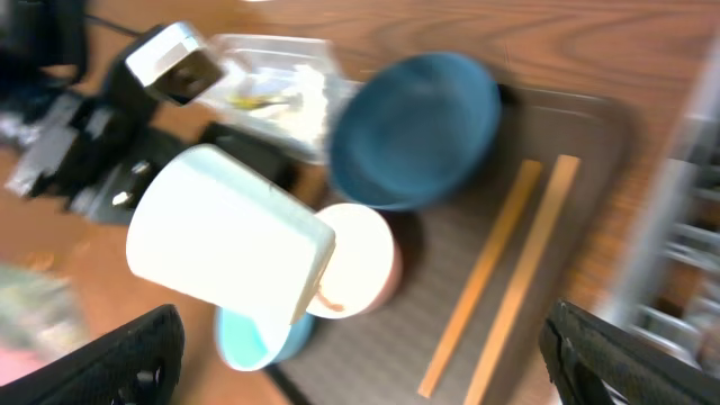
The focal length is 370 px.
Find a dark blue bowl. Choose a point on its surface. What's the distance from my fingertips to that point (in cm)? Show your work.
Where the fingertips would meet: pixel (355, 335), depth ≈ 9.5 cm
Dark blue bowl: pixel (416, 127), depth ≈ 44.9 cm
Ahead = object depth - fingertip depth = 44.9 - 9.5 = 35.4 cm
Right of the fingertips ≈ 7.4 cm
Down from the fingertips ≈ -12.5 cm
Total distance = sqrt(ahead^2 + right^2 + down^2) = sqrt(35.4^2 + 7.4^2 + (-12.5)^2) = 38.3 cm
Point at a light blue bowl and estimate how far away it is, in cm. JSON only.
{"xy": [255, 343], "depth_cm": 43.0}
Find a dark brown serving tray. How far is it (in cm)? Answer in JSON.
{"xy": [358, 366], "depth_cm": 36.3}
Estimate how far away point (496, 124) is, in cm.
39.3
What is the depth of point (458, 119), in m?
0.42
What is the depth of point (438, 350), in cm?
32.9
